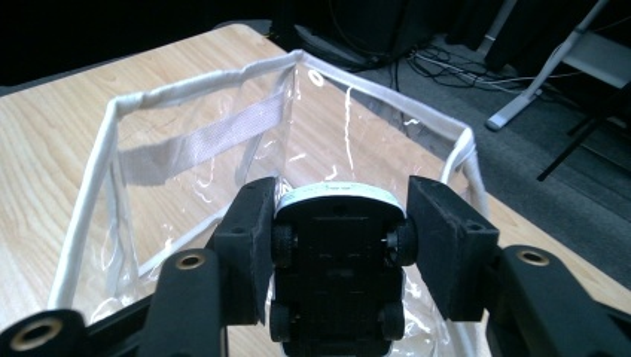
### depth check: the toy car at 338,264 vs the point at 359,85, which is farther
point at 359,85

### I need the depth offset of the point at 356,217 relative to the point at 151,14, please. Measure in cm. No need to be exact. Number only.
-99

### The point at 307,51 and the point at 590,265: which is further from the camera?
point at 307,51

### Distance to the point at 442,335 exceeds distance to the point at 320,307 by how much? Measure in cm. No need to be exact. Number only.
19

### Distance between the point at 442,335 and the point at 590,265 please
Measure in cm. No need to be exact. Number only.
20

